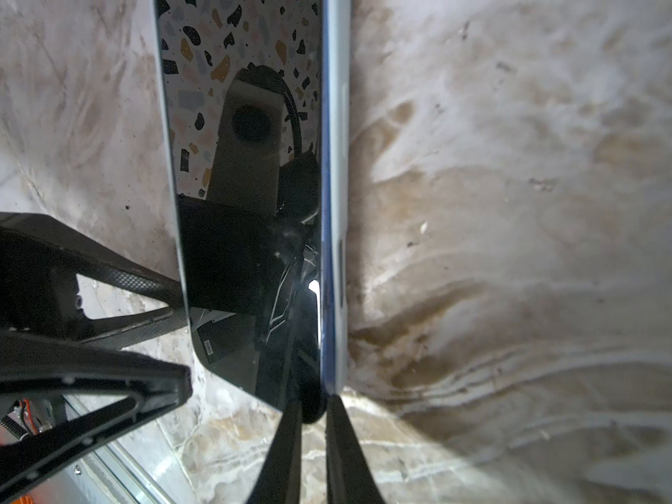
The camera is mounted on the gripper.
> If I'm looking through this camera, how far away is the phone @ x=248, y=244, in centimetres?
10.4
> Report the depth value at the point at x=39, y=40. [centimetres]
14.5
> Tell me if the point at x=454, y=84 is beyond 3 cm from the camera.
Yes
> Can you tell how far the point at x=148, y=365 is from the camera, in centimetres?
8.8
